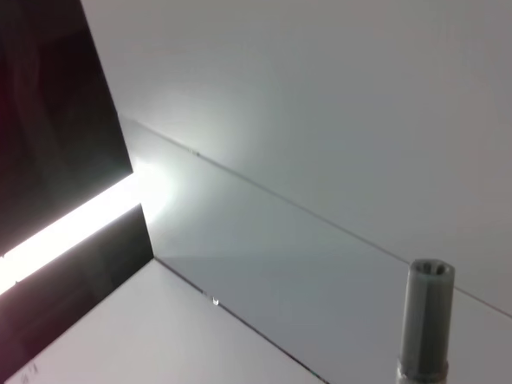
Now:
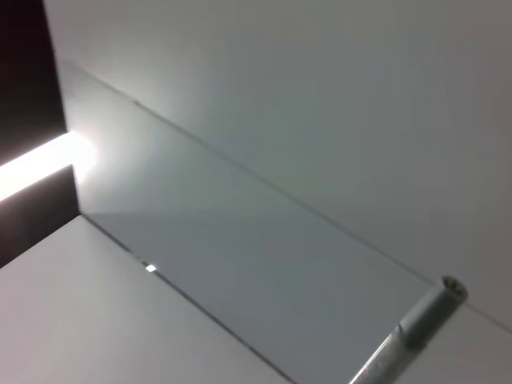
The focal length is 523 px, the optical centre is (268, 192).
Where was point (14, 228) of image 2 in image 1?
[93, 266]
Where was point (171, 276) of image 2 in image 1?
[245, 316]
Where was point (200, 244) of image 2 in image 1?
[270, 284]
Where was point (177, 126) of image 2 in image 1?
[237, 173]
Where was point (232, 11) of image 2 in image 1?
[281, 61]
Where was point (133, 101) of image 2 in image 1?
[193, 151]
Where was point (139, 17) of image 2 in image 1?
[191, 73]
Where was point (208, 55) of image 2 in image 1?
[261, 104]
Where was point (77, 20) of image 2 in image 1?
[134, 80]
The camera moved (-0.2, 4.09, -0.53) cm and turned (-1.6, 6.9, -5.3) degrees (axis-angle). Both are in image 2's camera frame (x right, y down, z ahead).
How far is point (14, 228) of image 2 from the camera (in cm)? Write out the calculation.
In image 1: (93, 266)
Lens distortion: small
Corrected for the turn = (93, 266) rotated by (1.6, -6.9, 5.3) degrees = (15, 234)
Parallax in y = 234 - 228 = 6 px, too small to triangulate
Estimated depth ≈ 357.9 cm
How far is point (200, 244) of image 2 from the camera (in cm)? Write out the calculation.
In image 1: (270, 284)
Lens distortion: small
Corrected for the turn = (270, 284) rotated by (1.6, -6.9, 5.3) degrees = (199, 267)
Parallax in y = 267 - 244 = 23 px
Pixels from centre = 267 - 192 = 75 px
Depth = (focal length · move down - pixels from centre · move ahead) / parallax = (523 · 4.09 - 75 · (-0.53)) / 23 = (2139.07 - (-39.75)) / 23 = 2178.82 / 23 = 94.7 cm
